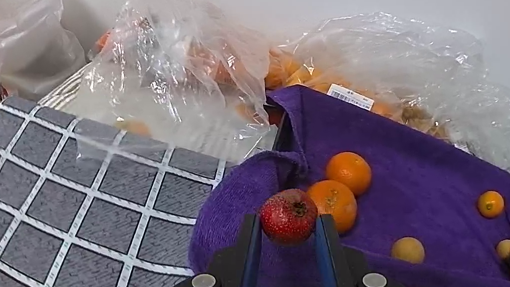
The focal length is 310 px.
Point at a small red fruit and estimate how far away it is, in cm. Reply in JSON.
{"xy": [287, 216], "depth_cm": 11.3}
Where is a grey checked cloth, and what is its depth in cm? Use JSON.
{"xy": [32, 231], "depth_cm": 13.4}
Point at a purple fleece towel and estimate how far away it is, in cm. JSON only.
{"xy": [423, 193], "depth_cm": 30.0}
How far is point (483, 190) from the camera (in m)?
0.342
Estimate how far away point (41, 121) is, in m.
0.187
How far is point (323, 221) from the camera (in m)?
0.108
